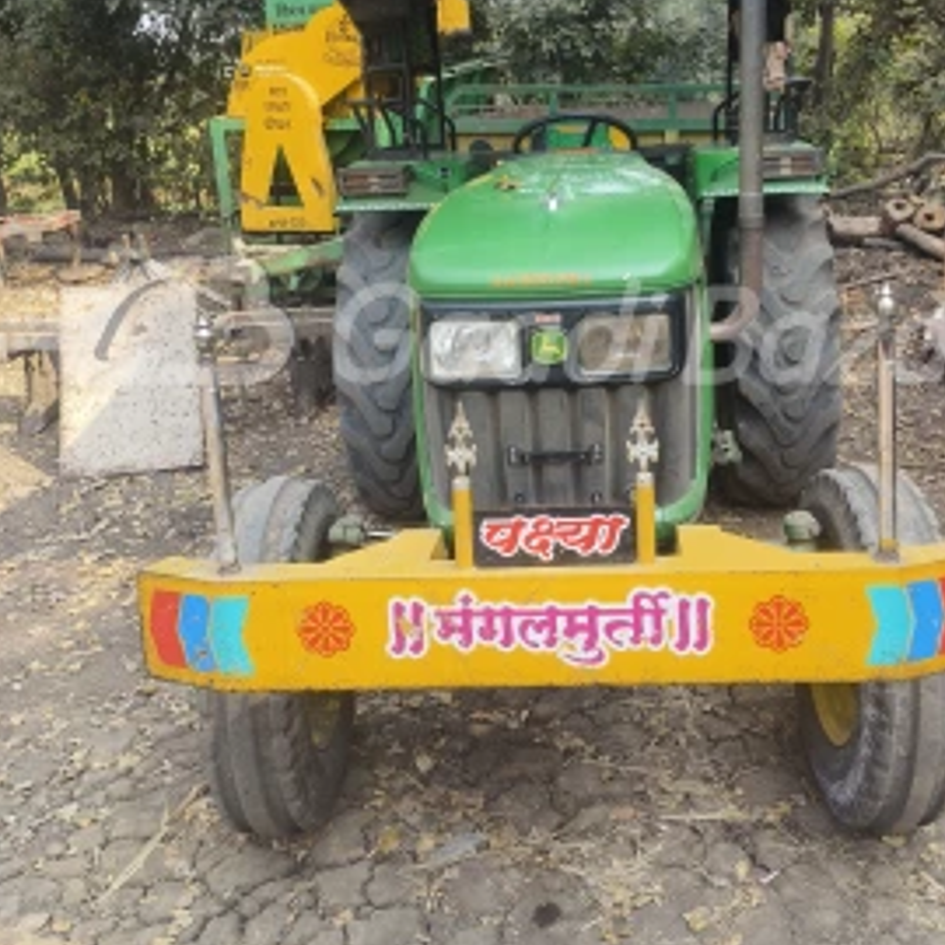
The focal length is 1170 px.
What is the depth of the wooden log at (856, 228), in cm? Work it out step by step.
Opposite edges: (828, 230), (884, 230)
Physical size ≈ 39.2 cm
Apparent size = 884 − 828 = 56 px
Depth = focal length × physical size ÷ apparent size = 1170 × 39.2 ÷ 56 = 819.0 cm
